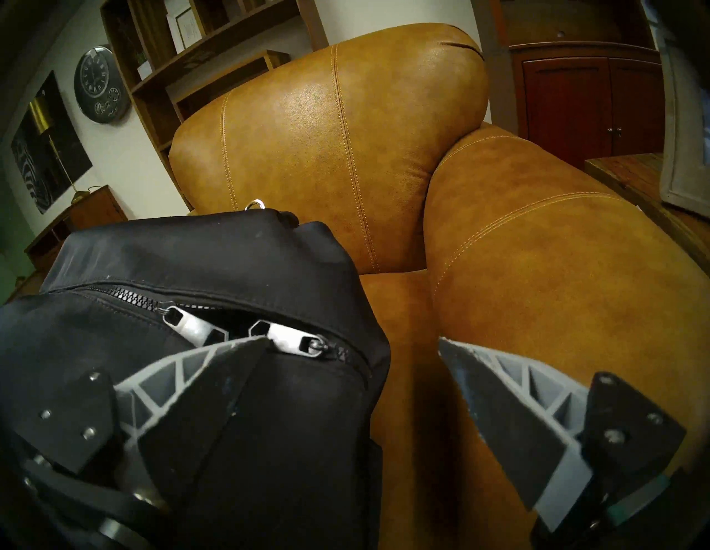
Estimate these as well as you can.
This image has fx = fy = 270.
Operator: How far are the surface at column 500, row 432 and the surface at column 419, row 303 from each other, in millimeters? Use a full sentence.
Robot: The real-world distance between the surface at column 500, row 432 and the surface at column 419, row 303 is approximately 349 mm.
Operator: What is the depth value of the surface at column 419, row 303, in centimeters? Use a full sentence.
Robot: The surface at column 419, row 303 has a depth from the camera of 41.6 cm.
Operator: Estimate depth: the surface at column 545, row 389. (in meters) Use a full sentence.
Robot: The camera is separated from the surface at column 545, row 389 by 0.067 m.
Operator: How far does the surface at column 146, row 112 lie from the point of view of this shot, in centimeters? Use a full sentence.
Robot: The surface at column 146, row 112 has a depth from the camera of 134.8 cm.
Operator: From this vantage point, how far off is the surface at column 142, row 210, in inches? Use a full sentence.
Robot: The camera sees the surface at column 142, row 210 at a depth of 82.3 in.
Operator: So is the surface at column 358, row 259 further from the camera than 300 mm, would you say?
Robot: Yes.
